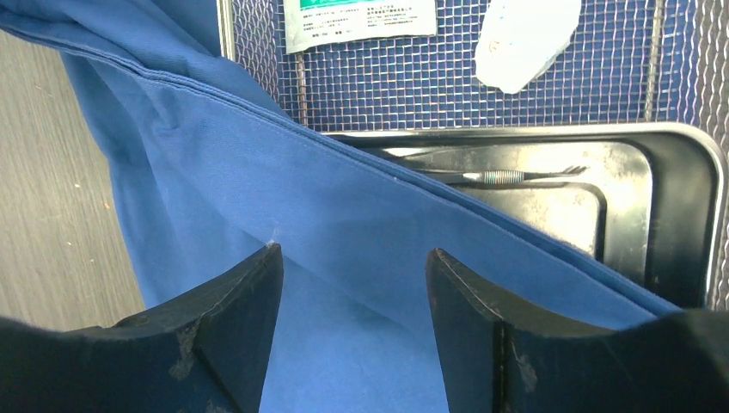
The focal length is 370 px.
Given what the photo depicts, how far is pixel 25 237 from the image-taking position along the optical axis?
0.307 meters

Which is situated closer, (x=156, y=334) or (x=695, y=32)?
(x=156, y=334)

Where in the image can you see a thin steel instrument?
(516, 178)

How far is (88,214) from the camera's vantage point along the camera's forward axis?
29.4 cm

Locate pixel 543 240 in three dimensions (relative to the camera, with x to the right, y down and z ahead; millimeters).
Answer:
(83, 13, 167)

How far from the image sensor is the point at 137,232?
0.266 metres

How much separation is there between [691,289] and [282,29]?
0.286 meters

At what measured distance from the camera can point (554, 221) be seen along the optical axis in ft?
0.774

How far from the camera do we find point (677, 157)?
0.659ft

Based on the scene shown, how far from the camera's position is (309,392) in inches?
8.94

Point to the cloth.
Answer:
(259,172)

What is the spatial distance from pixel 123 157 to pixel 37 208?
0.350 feet

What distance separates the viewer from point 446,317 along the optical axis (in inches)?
4.49

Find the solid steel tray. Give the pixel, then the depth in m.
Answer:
(674,216), 0.212 m

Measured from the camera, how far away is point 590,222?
0.763ft

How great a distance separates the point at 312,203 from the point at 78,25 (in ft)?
0.525

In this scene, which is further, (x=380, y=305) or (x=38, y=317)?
(x=38, y=317)

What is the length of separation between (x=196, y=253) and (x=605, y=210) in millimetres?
270

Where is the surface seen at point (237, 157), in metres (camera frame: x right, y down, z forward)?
(-0.064, -0.028, 0.194)

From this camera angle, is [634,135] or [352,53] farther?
[352,53]
